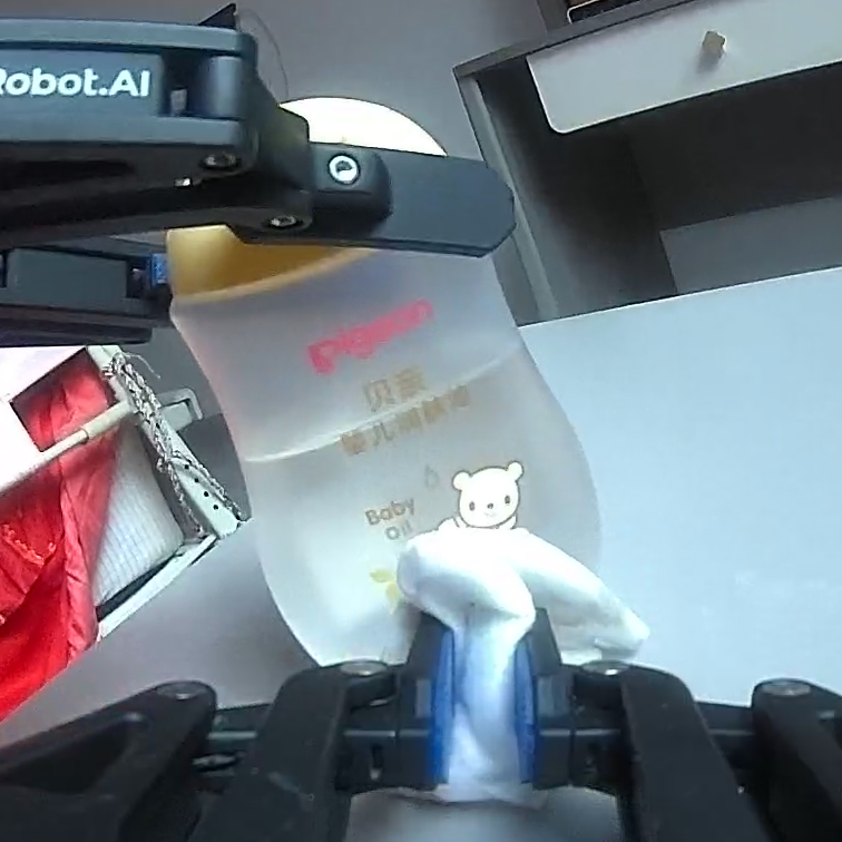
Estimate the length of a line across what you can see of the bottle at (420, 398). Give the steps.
Real size ≈ 6.4 cm
Edge pixels: (240, 463), (531, 359)
Size in pixels = √((531 − 240)² + (463 − 359)²) = 309 px
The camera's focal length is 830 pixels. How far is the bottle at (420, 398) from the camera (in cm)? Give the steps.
Distance = focal length × real size ÷ size in pixels = 830 × 6.4 ÷ 309 = 17.2 cm
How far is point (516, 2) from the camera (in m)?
1.609
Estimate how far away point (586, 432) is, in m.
0.304
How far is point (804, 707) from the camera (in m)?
0.083
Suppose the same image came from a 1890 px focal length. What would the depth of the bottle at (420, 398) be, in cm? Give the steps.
Distance = focal length × real size ÷ size in pixels = 1890 × 6.4 ÷ 309 = 39.1 cm
